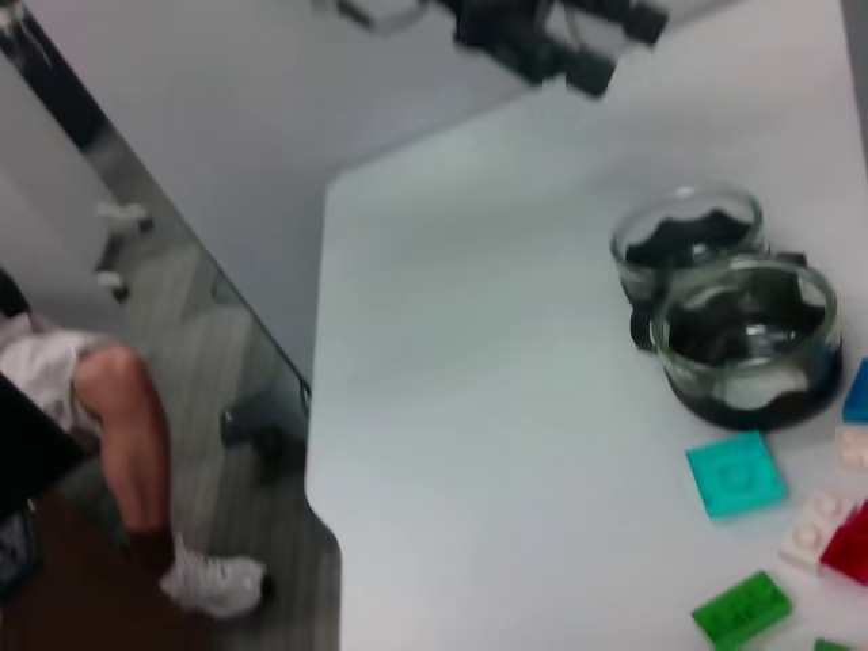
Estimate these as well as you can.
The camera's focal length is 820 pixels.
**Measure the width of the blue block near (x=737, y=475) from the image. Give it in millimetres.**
32mm

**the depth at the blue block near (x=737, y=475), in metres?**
0.35m

